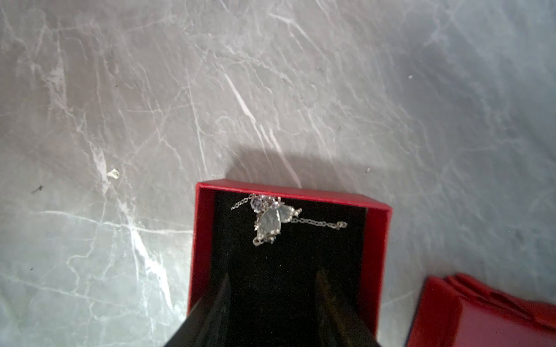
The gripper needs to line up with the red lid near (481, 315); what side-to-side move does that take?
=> 9.5 centimetres to the right
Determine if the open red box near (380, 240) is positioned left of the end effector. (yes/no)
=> no
